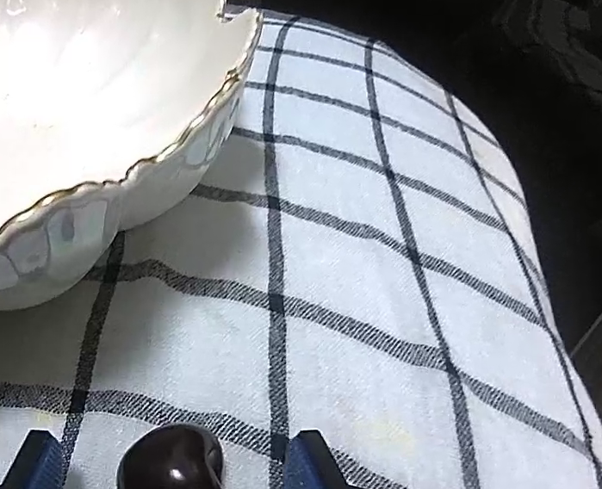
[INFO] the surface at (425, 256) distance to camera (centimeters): 20.6
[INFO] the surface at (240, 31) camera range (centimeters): 18.9
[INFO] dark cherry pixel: (172, 482)
